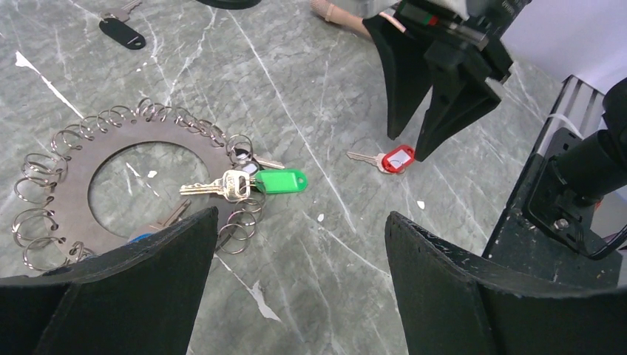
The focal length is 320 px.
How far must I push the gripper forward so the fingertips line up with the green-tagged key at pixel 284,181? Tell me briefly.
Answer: Around 94 mm forward.
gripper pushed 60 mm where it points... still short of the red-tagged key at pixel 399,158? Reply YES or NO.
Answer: YES
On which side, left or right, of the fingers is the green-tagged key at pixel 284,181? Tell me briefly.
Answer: Left for the green-tagged key at pixel 284,181.
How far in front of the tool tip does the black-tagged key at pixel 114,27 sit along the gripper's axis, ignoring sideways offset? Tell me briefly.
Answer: Close to 243 mm.
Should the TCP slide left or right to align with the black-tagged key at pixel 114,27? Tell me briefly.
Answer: The black-tagged key at pixel 114,27? left.
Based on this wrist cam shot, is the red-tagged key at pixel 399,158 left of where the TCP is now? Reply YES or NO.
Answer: NO
